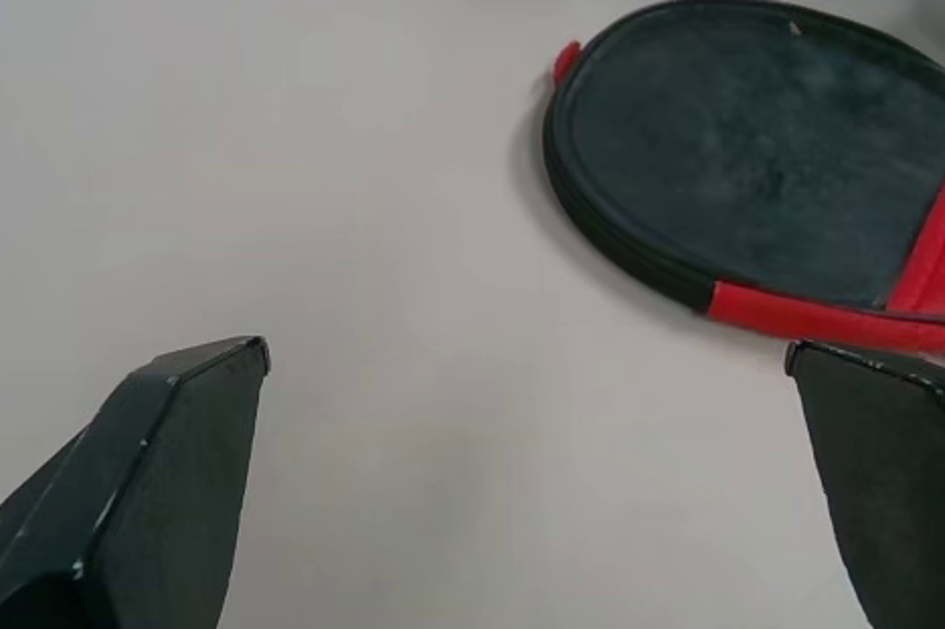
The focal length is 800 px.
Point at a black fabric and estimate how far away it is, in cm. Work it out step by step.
Pixel: (755, 142)
Edge pixels: (575, 65), (916, 233)
Apparent size = sqrt((916 - 575)**2 + (233 - 65)**2) = 380 px
True size ~ 15.0 cm
Distance = focal length * true size / apparent size = 800 * 15.0 / 380 = 31.6 cm
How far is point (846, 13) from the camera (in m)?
0.370
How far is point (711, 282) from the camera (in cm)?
27.0
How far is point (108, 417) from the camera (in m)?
0.071
